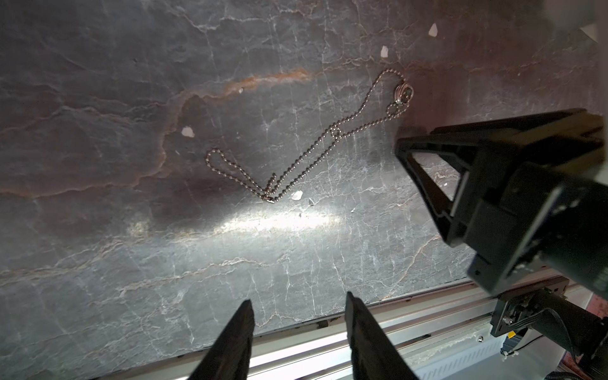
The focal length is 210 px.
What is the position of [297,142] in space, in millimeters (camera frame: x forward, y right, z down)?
(147, -3, -30)

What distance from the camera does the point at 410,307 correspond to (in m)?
0.25

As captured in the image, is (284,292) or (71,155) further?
(284,292)

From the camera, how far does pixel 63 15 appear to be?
9.4 cm

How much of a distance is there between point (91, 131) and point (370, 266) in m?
0.22

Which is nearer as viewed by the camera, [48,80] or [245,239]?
[48,80]

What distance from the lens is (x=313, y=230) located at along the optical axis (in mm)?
171

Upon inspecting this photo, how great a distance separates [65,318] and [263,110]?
16.3 cm

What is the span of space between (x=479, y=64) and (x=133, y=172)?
11.00 inches

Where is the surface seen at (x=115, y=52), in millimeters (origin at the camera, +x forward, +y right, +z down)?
(103, -90, -62)

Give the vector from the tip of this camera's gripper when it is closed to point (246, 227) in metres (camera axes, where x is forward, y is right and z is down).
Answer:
(0.054, -0.039, -0.025)

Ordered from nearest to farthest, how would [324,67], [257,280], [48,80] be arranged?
[48,80] < [324,67] < [257,280]

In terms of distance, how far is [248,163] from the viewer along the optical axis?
0.14 metres

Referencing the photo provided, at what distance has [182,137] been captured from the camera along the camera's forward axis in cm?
12.2

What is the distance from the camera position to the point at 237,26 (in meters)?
0.12

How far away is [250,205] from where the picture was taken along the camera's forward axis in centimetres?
14.7

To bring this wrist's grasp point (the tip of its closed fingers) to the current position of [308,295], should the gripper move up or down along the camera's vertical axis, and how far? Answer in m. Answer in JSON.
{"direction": "down", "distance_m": 0.036}

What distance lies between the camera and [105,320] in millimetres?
132

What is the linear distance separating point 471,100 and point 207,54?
22.5 cm

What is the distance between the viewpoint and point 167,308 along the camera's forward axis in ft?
0.47

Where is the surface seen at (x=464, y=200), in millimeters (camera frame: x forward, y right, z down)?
(116, 88, 6)

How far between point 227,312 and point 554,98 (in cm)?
40.2

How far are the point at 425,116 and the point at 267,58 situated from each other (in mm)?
139

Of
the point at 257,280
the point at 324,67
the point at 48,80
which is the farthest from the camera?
the point at 257,280

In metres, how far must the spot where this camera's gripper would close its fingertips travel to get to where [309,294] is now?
0.10

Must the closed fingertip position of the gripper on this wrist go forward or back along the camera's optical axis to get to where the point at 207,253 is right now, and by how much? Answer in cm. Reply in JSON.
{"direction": "forward", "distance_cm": 4.9}

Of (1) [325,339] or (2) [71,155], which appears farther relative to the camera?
(1) [325,339]
